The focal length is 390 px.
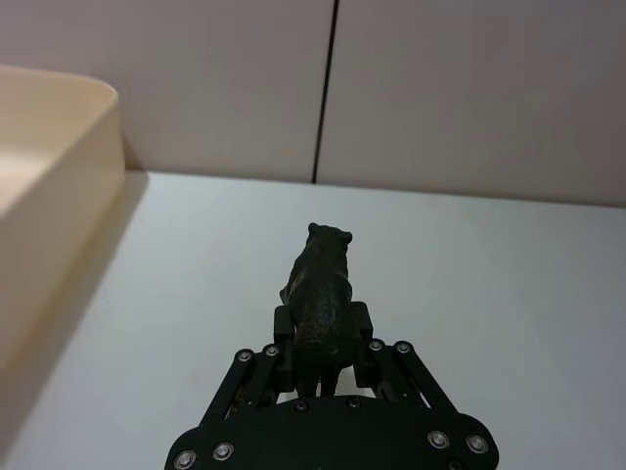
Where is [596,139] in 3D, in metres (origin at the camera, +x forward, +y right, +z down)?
(0.353, 0.263, -0.089)

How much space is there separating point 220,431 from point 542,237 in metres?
0.339

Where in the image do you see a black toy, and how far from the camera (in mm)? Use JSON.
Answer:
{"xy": [319, 280], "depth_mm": 158}

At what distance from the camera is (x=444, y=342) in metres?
0.244

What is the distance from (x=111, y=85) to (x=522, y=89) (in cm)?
34.1

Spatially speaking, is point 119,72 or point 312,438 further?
point 119,72

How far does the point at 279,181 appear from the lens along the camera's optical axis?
37.7 cm

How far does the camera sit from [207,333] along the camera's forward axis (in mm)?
230

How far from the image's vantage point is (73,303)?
234 mm

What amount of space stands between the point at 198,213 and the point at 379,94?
18.0cm

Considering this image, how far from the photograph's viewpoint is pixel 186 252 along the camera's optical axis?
28.0 cm

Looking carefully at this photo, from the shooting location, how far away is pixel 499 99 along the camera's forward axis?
0.325 m

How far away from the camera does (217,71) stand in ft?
1.018

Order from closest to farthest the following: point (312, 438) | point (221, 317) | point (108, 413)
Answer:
1. point (312, 438)
2. point (108, 413)
3. point (221, 317)

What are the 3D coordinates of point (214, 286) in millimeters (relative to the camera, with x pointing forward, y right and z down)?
(259, -65, 34)

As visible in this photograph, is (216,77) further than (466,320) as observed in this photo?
Yes

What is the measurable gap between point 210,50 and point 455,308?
0.267 metres

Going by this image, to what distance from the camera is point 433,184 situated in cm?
38.5
